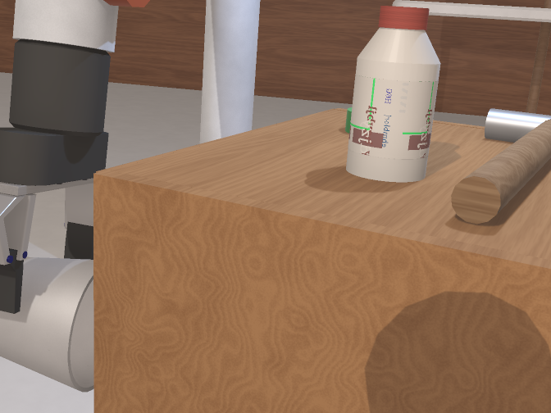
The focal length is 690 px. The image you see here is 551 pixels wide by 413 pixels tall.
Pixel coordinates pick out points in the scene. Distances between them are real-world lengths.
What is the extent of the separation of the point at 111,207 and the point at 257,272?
0.101 meters

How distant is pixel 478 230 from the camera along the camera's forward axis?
13.94 inches

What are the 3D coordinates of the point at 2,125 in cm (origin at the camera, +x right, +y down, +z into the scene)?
(-89.7, -26.5, 224.0)

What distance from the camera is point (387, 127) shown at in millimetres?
434

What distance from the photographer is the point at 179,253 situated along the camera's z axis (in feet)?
1.290

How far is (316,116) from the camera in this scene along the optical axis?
68.8 centimetres

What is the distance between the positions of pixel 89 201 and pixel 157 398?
0.535 feet

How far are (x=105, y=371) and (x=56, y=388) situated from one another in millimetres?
374

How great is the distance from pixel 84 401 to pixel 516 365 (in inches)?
21.90

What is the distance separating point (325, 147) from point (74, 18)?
210 millimetres

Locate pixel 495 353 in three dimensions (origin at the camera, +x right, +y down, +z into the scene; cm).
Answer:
(10.1, 6.8, 32.4)

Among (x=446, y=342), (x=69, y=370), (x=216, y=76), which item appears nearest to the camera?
(x=446, y=342)

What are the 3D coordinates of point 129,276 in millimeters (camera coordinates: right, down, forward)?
(-88, 42, 414)

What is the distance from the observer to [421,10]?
1.401 feet

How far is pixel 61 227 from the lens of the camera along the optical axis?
1.307m

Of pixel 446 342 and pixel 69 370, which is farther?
pixel 69 370

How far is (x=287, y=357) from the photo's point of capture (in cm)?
37.6

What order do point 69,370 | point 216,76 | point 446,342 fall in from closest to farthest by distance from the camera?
point 446,342 < point 69,370 < point 216,76

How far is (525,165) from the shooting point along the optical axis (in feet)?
1.377

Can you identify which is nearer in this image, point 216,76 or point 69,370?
point 69,370

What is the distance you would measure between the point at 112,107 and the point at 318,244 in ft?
8.311

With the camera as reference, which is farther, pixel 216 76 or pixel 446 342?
pixel 216 76

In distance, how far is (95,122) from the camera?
1.476ft
